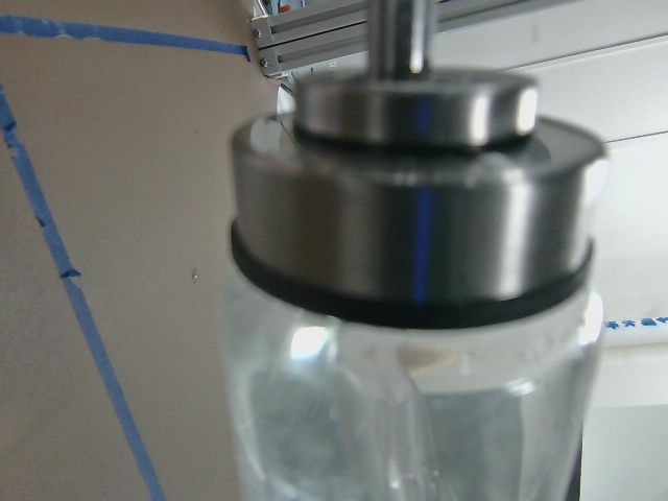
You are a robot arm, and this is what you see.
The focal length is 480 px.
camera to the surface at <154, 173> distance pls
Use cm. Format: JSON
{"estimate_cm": 34.5}
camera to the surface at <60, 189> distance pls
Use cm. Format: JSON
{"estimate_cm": 26.1}
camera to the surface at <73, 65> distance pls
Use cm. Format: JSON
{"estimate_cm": 28.3}
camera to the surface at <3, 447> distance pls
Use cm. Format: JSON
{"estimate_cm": 21.0}
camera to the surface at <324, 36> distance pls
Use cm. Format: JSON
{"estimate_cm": 54.1}
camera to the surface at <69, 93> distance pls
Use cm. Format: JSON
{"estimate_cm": 27.6}
